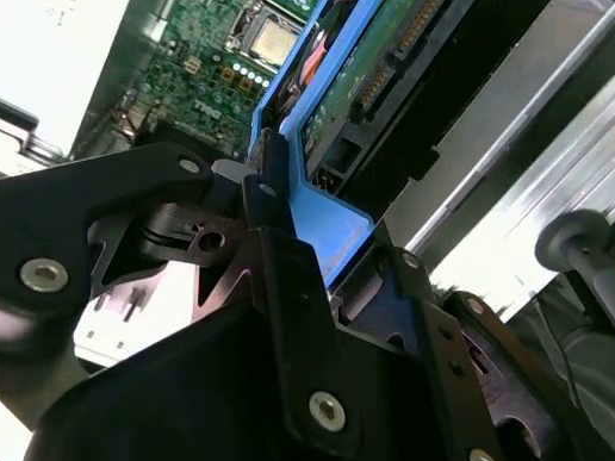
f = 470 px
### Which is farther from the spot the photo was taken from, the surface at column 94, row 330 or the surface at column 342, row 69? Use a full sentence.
Between the surface at column 342, row 69 and the surface at column 94, row 330, the one that lies farther from the camera is the surface at column 94, row 330.

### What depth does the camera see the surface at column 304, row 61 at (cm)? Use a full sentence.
Seen from the camera, the surface at column 304, row 61 lies at a depth of 20.4 cm.

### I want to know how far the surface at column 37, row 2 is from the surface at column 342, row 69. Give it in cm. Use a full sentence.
The straight-line distance between the surface at column 37, row 2 and the surface at column 342, row 69 is 20.4 cm.

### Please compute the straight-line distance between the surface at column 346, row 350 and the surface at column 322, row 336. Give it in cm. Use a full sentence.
Measured point to point, the surface at column 346, row 350 and the surface at column 322, row 336 are 1.0 cm apart.

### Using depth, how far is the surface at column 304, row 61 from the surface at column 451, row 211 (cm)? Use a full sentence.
The real-world distance between the surface at column 304, row 61 and the surface at column 451, row 211 is approximately 16.6 cm.

